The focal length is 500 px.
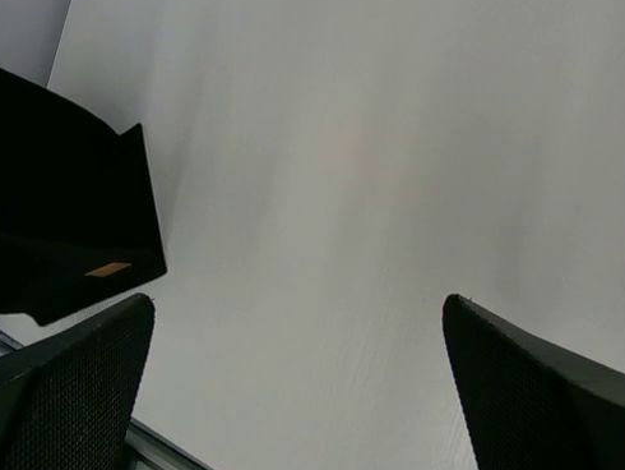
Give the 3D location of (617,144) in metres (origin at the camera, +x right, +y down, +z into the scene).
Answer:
(0.240, -0.070, 0.393)

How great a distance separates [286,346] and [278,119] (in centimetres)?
24.7

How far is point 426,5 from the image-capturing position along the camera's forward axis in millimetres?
488

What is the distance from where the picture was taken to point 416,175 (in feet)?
1.543

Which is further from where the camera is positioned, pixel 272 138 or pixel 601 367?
pixel 272 138

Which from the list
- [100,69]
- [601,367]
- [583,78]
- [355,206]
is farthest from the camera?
[100,69]

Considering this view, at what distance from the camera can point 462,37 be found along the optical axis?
46.6 cm

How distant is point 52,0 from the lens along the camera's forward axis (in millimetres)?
785

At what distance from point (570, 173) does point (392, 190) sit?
0.500 ft

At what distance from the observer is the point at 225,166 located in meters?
0.584

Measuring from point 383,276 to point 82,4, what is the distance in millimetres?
655

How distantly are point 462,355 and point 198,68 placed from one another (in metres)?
0.580

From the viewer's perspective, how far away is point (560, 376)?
8.5 cm

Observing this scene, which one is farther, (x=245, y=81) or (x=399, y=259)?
(x=245, y=81)

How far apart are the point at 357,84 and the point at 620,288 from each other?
301 mm

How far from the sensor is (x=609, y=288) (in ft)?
1.258

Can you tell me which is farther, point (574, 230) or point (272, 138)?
point (272, 138)

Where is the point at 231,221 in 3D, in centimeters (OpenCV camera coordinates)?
(-9.3, -1.5, 56.9)

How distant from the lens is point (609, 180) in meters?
0.393

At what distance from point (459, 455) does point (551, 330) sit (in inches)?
5.12

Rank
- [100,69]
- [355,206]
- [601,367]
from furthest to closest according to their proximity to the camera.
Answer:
[100,69]
[355,206]
[601,367]

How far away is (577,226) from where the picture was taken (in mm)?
400

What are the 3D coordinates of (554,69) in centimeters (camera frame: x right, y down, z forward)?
(20.4, -14.0, 42.3)
